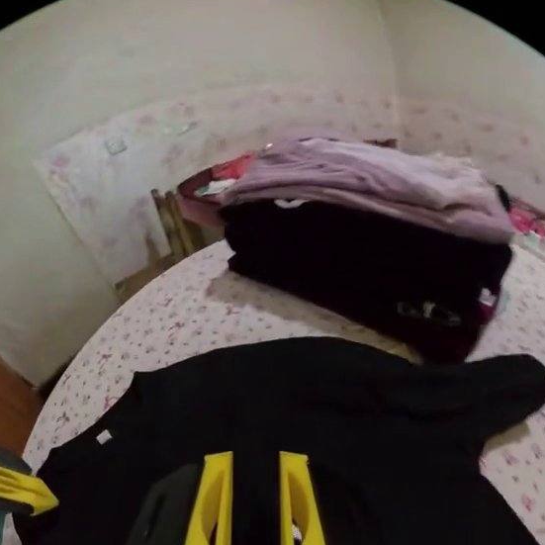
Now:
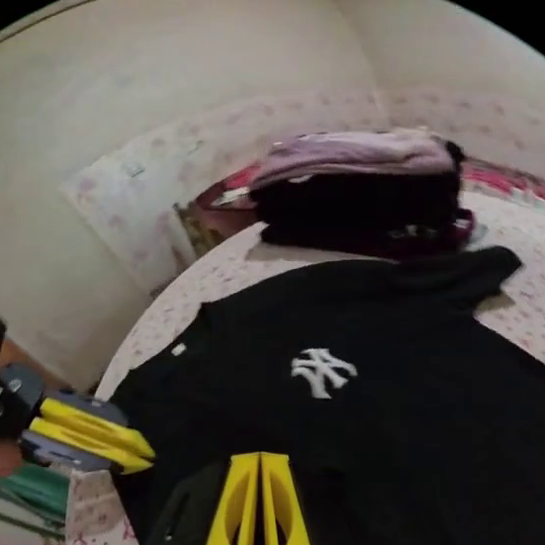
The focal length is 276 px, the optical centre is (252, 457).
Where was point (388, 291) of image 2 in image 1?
[377, 409]
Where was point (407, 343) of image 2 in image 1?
[383, 505]
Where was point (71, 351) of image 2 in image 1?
[28, 341]
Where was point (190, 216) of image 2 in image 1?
[167, 204]
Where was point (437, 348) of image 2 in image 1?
[420, 518]
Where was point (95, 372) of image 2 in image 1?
[51, 366]
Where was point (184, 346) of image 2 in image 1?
[109, 434]
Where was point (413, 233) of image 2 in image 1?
[428, 315]
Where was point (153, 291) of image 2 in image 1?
[120, 282]
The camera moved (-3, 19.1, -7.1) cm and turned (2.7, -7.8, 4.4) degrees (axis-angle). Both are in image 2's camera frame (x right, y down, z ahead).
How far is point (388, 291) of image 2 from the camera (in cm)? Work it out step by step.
Match in image 1: (377, 409)
Lens distortion: too large to triangulate
Estimated depth ≈ 33.1 cm
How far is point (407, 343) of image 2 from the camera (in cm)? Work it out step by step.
Match in image 1: (383, 505)
Lens distortion: too large to triangulate
Estimated depth ≈ 30.1 cm
